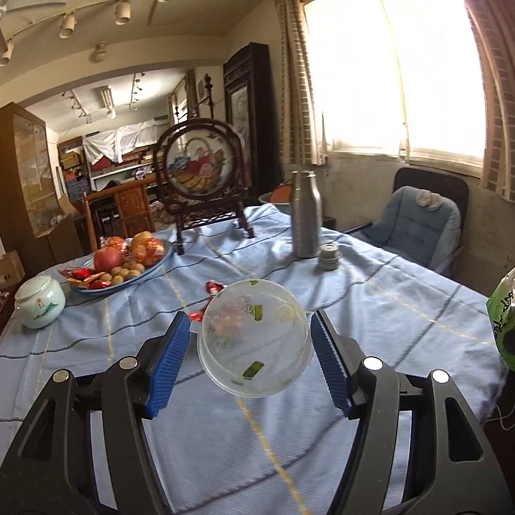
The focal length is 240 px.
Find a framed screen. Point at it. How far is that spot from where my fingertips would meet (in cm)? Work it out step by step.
Where the fingertips would meet: pixel (251, 317), depth ≈ 13.1 cm
Framed screen: pixel (203, 166), depth ≈ 64.3 cm
Forward = object depth − fingertip depth = 64.3 − 13.1 = 51.2 cm
Right of the fingertips ≈ -13.4 cm
Down from the fingertips ≈ -28.0 cm
Distance = √(forward² + right² + down²) = √(51.2² + (-13.4)² + (-28.0)²) = 59.9 cm
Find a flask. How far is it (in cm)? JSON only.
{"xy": [306, 214], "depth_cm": 51.1}
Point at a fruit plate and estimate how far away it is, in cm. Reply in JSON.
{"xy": [155, 261], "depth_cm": 57.0}
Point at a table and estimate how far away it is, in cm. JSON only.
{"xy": [369, 301], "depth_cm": 37.0}
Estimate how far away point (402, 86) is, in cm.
80.2
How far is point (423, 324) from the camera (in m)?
0.293
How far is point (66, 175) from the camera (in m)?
3.730
